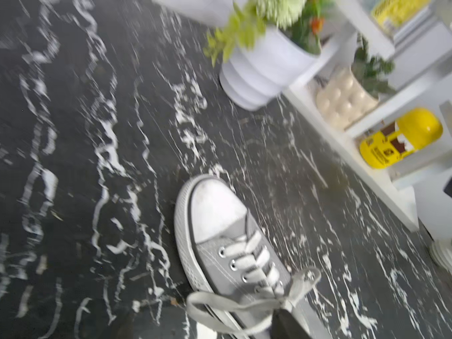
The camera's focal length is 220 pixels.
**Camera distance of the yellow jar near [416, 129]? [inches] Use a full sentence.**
From the lens, the yellow jar near [416, 129] is about 16.2 inches away.

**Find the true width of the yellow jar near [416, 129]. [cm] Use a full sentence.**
For the yellow jar near [416, 129], the width is 6.7 centimetres.

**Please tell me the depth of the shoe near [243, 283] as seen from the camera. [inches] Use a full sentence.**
Along the camera's viewing axis, the shoe near [243, 283] is 7.7 inches out.

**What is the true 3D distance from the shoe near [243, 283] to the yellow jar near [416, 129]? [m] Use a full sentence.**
Measured in 3D, the distance from the shoe near [243, 283] to the yellow jar near [416, 129] is 0.455 metres.

